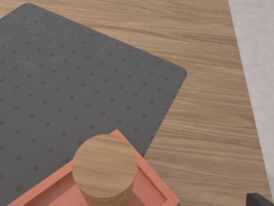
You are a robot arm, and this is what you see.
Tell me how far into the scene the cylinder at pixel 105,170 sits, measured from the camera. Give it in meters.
I'd say 0.124 m.
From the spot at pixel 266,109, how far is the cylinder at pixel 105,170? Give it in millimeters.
1273 mm or so.
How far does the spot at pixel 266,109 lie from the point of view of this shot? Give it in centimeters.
That's 118.7 cm.
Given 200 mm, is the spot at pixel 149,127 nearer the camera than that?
no
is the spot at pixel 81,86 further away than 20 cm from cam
yes
